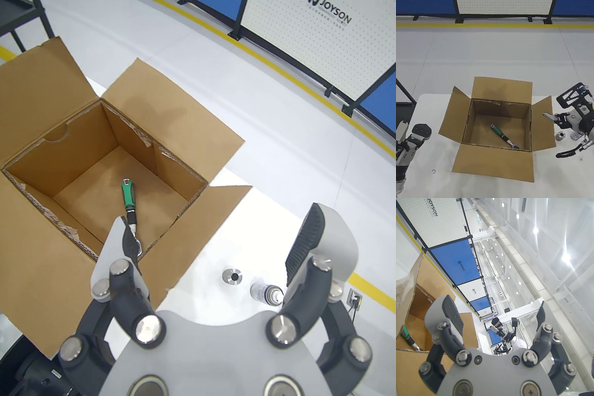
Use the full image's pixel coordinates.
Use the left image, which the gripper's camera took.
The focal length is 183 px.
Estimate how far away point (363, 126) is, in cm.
194.1
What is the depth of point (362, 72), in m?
1.624
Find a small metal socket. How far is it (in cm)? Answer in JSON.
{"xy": [234, 277], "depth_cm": 42.9}
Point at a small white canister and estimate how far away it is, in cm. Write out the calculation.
Location: (266, 291)
Edges: (263, 303), (270, 284)
Size in the image = √((270 - 263)² + (303 - 284)²) = 20 px
True size ≈ 4.5 cm
Depth = focal length · true size / size in the image = 183 · 4.5 / 20 = 41.2 cm
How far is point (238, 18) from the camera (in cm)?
181.7
